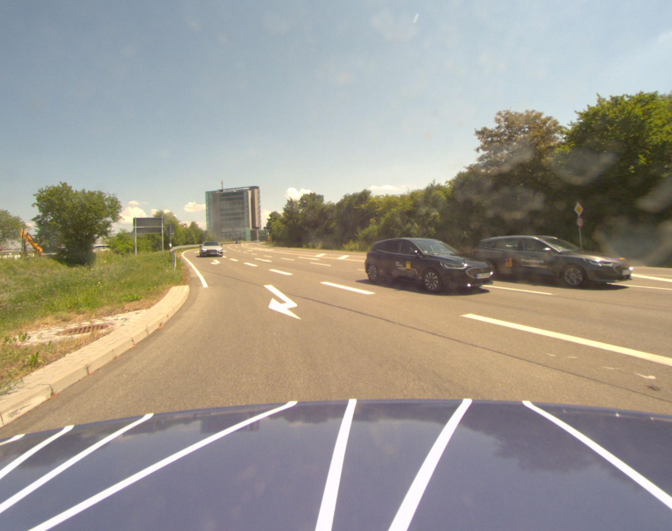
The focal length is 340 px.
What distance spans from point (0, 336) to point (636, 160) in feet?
82.3

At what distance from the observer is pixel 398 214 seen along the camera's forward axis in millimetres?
37549

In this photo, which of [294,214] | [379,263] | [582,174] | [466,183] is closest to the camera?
[379,263]

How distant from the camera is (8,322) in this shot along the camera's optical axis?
23.0 ft

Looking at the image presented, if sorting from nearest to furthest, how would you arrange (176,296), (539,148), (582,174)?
(176,296) → (582,174) → (539,148)

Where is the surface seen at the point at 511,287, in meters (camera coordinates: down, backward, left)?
(0.66, -10.26, -5.43)

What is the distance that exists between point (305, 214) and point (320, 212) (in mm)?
5607

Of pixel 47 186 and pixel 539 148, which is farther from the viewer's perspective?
pixel 47 186

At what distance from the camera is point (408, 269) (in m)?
9.68

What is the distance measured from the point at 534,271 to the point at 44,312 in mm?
12560

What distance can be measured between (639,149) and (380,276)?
17.8 meters

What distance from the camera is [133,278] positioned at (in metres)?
14.9

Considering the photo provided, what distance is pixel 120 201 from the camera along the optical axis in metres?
35.3

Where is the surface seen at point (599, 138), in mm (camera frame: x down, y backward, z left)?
(-6914, -17165, -14440)

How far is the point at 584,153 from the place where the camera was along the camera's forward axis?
65.8ft

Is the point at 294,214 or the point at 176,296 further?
the point at 294,214

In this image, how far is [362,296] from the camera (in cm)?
933

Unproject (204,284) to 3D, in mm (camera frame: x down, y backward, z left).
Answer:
(616, -12694, 4715)

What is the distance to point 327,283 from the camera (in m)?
12.2

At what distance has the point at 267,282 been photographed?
12.8 m

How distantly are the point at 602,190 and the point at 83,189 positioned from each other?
135 feet

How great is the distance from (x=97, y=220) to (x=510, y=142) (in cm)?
3706

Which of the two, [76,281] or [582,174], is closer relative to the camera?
[76,281]
